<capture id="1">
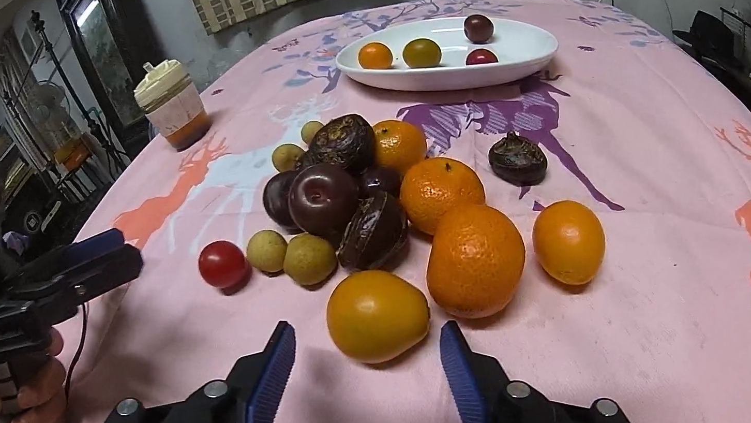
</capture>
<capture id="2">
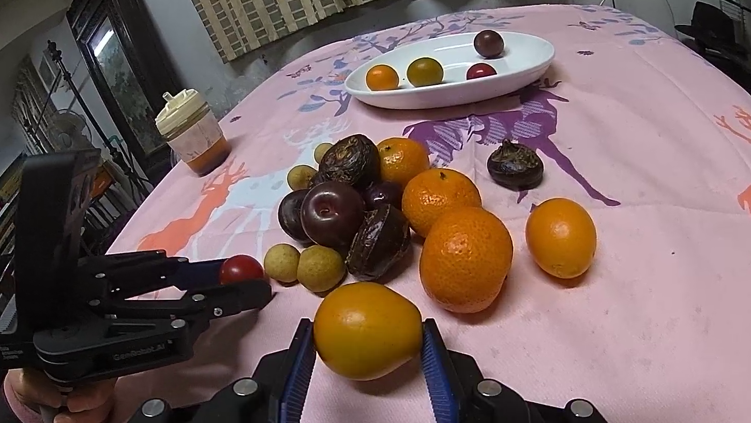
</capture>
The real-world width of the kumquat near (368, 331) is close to 3.9 centimeters.
